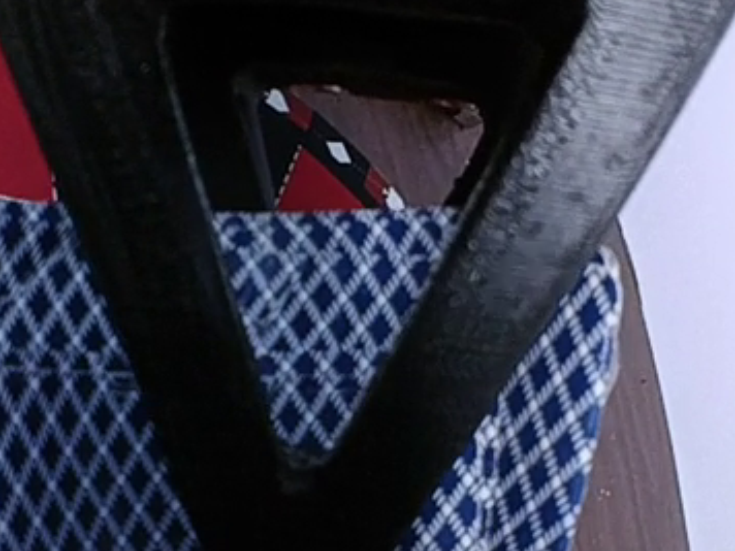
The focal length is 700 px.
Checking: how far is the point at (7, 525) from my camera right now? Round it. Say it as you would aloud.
Six centimetres

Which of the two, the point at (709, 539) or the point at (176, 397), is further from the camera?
The point at (709, 539)

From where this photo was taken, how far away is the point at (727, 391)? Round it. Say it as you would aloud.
Fifty-four centimetres

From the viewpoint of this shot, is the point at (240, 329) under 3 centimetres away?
No

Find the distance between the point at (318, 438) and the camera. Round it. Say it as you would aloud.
Seven centimetres

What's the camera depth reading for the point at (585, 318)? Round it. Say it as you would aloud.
Seven centimetres

